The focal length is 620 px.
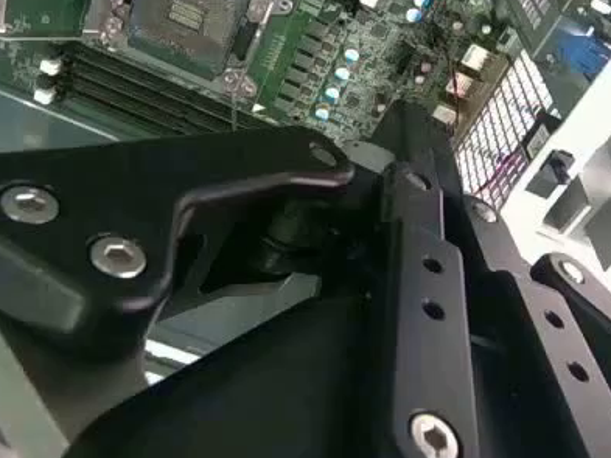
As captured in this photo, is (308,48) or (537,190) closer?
(537,190)

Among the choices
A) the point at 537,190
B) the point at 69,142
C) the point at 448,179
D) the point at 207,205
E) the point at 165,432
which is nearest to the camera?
the point at 165,432

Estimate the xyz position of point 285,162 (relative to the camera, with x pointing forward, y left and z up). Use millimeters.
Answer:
(107, 3, 12)

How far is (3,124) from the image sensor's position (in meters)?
0.36

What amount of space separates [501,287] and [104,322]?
0.06m

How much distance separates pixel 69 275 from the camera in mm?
70

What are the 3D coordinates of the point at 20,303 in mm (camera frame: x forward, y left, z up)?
(73, 31, -8)

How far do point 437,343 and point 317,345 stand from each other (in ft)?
0.05

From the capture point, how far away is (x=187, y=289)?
0.10 m

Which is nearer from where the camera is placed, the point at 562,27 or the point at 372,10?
the point at 562,27

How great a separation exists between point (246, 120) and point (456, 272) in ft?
0.98

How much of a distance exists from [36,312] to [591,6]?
208 mm

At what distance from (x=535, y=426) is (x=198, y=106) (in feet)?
1.07

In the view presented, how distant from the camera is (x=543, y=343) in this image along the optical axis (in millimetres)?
85

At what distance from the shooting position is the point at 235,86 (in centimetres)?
36.3

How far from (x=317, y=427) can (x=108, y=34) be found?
0.33m

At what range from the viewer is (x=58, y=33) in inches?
14.17

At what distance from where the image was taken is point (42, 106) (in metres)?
0.38

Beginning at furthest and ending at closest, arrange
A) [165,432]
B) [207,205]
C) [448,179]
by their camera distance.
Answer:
[448,179], [207,205], [165,432]

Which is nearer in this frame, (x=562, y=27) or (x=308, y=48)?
(x=562, y=27)

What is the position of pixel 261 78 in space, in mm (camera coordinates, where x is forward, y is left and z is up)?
(361, 25, 89)

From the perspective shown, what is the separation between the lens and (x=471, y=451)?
0.07 metres

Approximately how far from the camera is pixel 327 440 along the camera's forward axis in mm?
71
